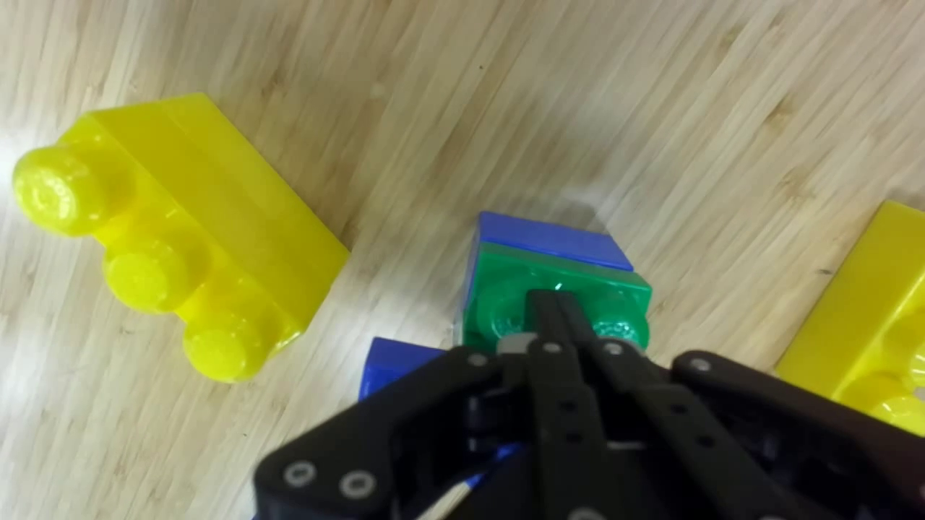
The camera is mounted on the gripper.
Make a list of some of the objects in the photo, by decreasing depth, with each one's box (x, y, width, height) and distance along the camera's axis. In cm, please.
1. yellow toy block: [777, 201, 148, 235]; 22.7 cm
2. blue toy block: [477, 212, 156, 60]; 21.7 cm
3. green toy block: [462, 243, 190, 109]; 17.5 cm
4. yellow toy block: [14, 94, 335, 288]; 16.9 cm

